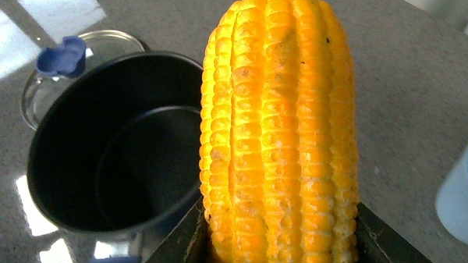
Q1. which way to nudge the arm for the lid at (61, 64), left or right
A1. left

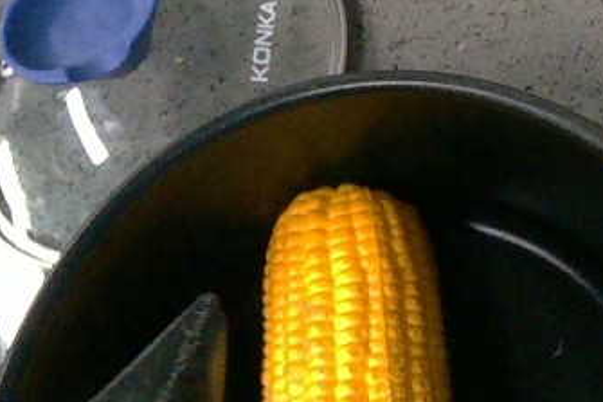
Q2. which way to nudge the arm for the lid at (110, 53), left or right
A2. left

